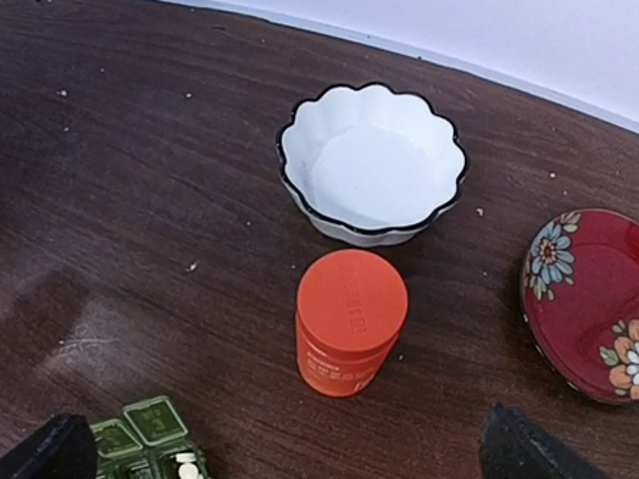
Q1. Which half, bottom or top, does the red plate located at (608,314) occupy after the frame is given a three-quarter turn clockwise?
Options: bottom | top
A1. top

Q2. Starting from the middle of the photo, should the arm slide left or right to touch the red plate located at (608,314)?
Options: right | left
A2. right

